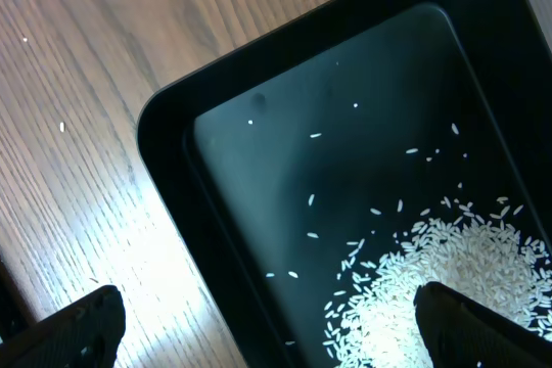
Does the direction the gripper faces take it within 1.5 inches of the black tray at (173, 133)? No.
what is distance of the black tray at (173, 133) to the camera
(in inches) Just the number. 7.4
